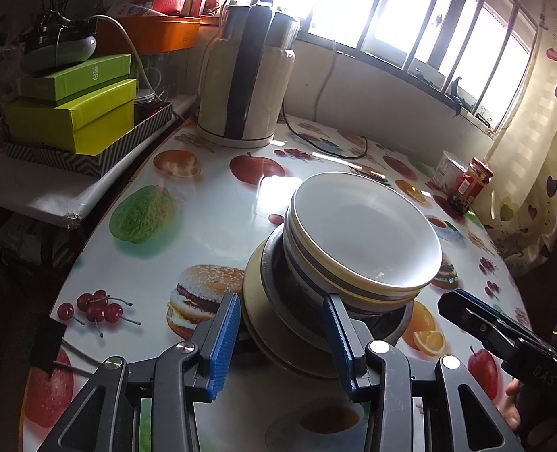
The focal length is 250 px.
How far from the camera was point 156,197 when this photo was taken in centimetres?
26.7

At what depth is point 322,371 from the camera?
0.151 meters

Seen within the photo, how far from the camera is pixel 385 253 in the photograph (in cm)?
15.8

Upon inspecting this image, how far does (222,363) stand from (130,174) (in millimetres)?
338

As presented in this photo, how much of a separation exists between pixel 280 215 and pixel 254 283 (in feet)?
0.414

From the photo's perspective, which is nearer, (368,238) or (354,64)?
(368,238)

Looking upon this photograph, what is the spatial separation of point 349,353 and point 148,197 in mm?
272

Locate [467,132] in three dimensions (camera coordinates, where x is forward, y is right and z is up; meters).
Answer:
(0.567, 0.591, 0.303)

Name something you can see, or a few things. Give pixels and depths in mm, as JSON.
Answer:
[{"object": "metal dish", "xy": [276, 289], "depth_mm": 156}]

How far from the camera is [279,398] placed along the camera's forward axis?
6.14 inches

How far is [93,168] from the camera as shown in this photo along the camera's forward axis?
10.25 inches

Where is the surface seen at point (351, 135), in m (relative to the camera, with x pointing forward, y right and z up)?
(0.590, 0.187, 0.234)

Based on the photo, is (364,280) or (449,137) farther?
(449,137)

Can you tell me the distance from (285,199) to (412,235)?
19.0cm

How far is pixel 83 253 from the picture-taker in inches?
7.56

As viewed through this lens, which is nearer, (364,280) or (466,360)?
(364,280)

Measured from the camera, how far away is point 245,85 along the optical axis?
266 mm

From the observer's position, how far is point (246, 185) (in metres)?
0.324
